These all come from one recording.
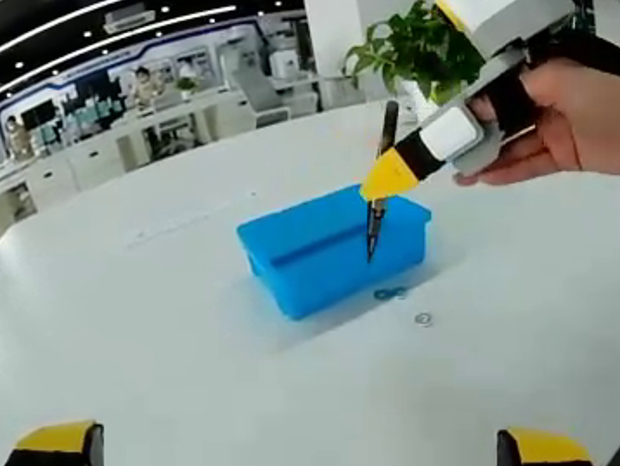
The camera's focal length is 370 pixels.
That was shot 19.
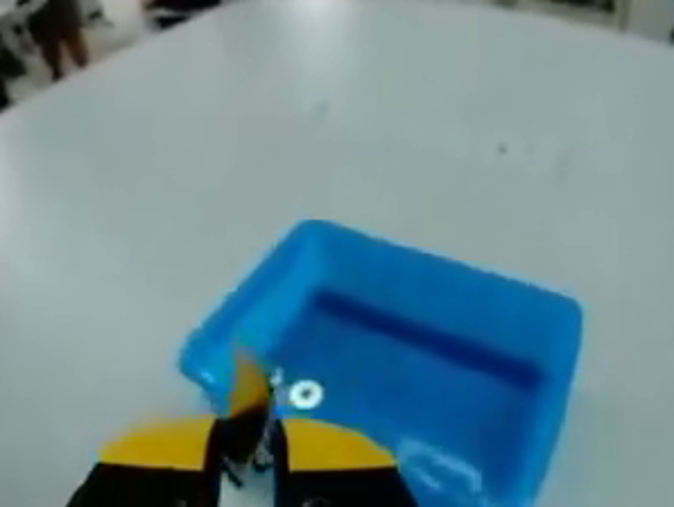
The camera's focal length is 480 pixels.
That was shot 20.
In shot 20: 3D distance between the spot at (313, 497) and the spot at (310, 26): 0.81 m.
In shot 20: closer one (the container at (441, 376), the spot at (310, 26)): The container at (441, 376).
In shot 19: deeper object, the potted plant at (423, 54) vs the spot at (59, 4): The spot at (59, 4).
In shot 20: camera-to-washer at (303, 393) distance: 0.25 m.
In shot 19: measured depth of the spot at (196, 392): 0.26 m.
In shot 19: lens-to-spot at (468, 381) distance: 0.23 m.
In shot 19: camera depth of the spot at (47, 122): 3.76 m.
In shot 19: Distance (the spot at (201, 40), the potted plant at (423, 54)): 5.30 m.
